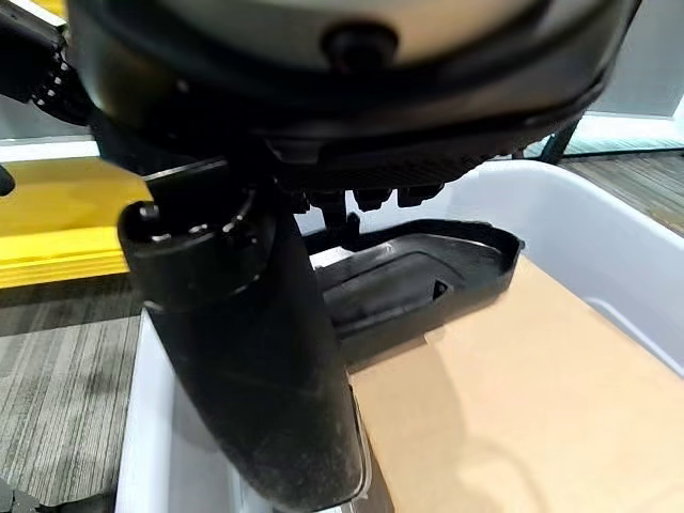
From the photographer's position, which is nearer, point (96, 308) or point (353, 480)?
point (353, 480)

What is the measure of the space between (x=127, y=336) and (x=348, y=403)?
0.788m

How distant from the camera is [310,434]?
0.273 ft

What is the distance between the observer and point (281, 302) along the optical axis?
6.5 cm

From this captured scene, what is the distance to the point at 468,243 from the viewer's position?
0.309 metres

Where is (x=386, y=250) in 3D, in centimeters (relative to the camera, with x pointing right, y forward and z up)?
(4.3, 30.7, 1.6)

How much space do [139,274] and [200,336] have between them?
16mm

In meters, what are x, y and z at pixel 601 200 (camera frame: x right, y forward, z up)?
(0.229, 0.283, 0.059)

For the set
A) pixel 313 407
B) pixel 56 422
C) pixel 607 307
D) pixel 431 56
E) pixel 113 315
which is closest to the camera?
pixel 431 56

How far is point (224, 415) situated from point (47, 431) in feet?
2.405

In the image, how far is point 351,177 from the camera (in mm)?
61

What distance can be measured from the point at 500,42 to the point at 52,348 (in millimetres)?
908

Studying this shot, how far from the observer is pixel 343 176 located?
2.40 inches

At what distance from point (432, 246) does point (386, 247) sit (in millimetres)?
44

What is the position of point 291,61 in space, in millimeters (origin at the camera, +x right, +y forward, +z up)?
(-7, 45, 29)

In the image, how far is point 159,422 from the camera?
0.154 meters

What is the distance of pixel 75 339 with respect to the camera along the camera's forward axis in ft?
2.272

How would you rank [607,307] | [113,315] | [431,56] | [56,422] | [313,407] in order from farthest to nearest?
[113,315], [56,422], [607,307], [313,407], [431,56]

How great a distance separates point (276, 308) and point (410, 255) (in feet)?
0.807

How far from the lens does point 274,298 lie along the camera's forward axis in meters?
0.064

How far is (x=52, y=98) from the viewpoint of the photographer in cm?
24.7

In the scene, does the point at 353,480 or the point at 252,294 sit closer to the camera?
the point at 252,294

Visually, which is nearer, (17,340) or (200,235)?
(200,235)
